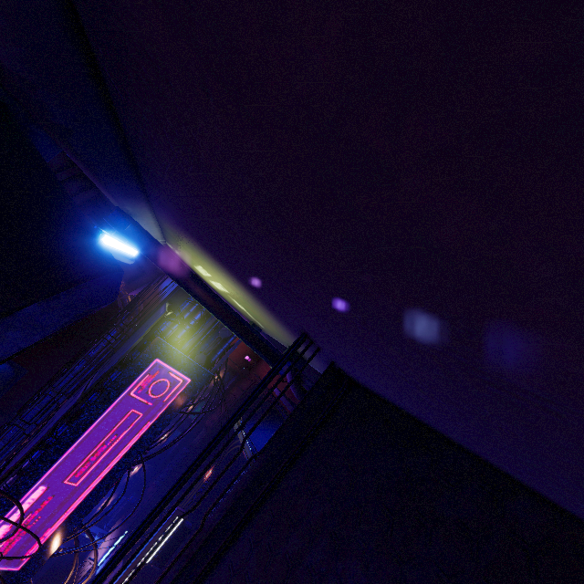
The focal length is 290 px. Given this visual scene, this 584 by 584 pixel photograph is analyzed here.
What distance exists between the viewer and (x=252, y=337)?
698 cm

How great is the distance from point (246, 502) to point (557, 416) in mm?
4760

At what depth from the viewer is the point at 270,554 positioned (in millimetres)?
3676

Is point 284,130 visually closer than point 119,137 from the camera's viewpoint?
Yes

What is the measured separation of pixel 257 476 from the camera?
4.37 m

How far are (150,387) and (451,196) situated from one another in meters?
18.1

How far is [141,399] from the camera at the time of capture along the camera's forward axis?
52.2 feet

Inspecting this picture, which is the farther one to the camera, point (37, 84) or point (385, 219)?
point (37, 84)

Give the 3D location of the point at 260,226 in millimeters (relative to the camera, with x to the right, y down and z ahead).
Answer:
(-211, -438, 1961)

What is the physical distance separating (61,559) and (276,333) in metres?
50.0

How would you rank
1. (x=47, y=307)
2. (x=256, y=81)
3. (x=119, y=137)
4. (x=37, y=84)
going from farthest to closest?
1. (x=119, y=137)
2. (x=47, y=307)
3. (x=37, y=84)
4. (x=256, y=81)

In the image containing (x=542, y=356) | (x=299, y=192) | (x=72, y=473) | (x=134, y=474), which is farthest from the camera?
(x=134, y=474)

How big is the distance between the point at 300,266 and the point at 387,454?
2838 mm

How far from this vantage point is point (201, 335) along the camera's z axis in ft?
57.7

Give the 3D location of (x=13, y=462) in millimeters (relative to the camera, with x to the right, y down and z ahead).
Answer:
(-10002, 6106, 10477)

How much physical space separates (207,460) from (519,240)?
38.7 meters

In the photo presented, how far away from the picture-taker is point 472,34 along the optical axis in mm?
468

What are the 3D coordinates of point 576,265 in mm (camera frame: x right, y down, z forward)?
(630, -60, 647)

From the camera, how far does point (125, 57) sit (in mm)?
1387

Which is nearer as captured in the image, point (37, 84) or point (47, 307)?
point (37, 84)

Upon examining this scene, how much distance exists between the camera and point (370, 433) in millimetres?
3908

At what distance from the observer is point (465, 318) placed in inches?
43.7

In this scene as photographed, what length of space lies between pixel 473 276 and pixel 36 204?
3.07 meters
